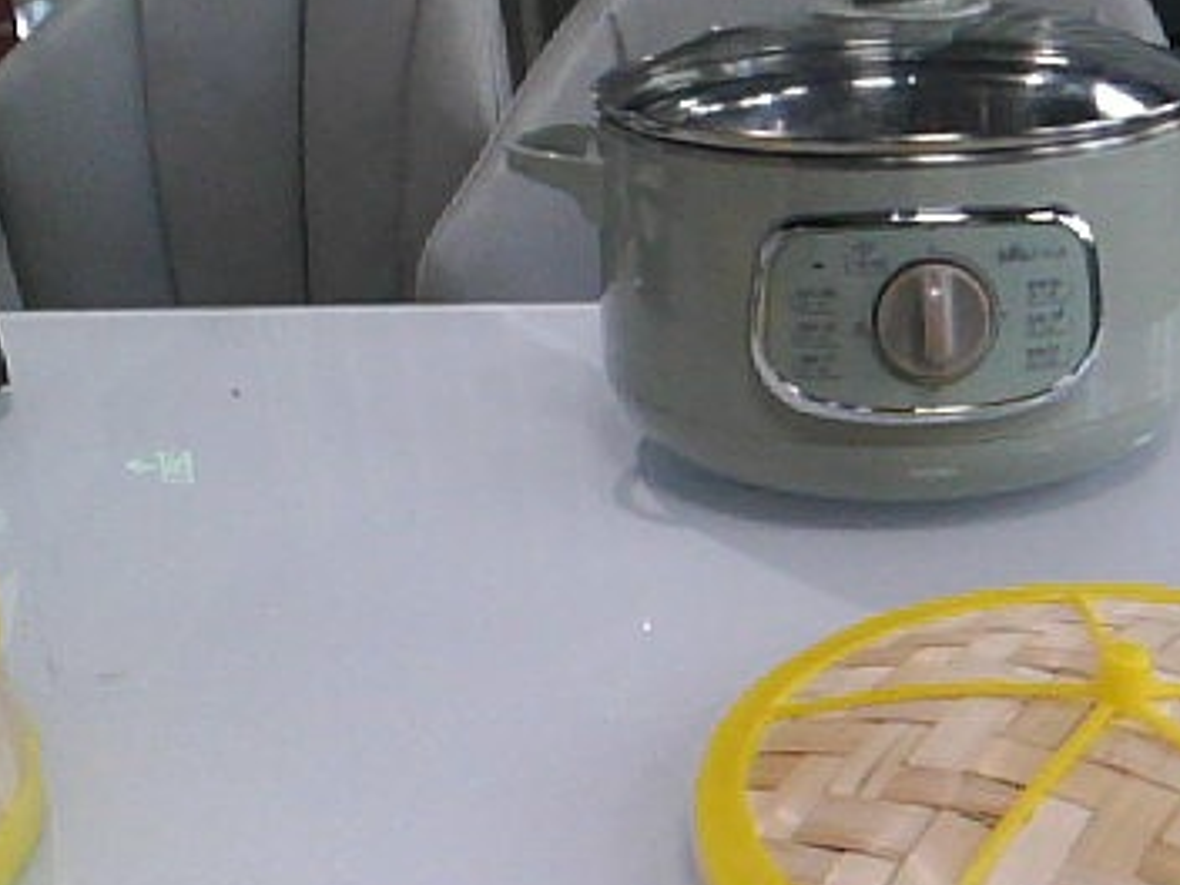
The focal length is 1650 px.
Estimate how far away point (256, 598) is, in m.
0.575
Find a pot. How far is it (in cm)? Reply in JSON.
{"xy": [906, 216], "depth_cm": 55.0}
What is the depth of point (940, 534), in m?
0.612
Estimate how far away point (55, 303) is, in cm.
151.0
